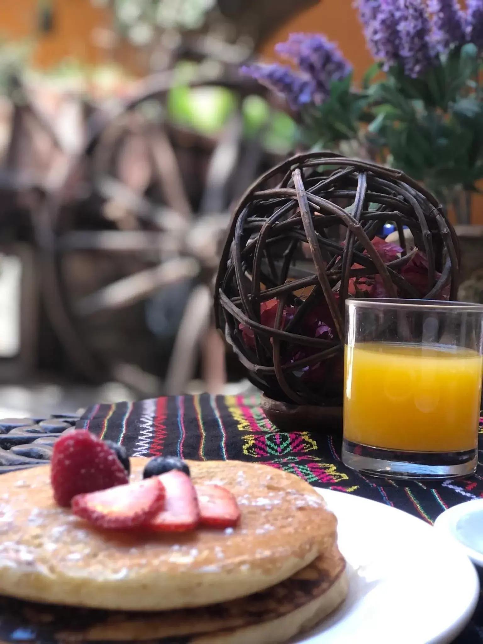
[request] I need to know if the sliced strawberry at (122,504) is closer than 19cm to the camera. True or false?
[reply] False
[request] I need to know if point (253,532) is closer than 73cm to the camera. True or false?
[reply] True
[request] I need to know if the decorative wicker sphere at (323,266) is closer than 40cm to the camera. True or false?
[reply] False
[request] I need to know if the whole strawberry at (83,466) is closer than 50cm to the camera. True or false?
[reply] True
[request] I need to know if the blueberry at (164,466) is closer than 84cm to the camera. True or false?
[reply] True
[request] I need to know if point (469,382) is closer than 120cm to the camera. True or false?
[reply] True
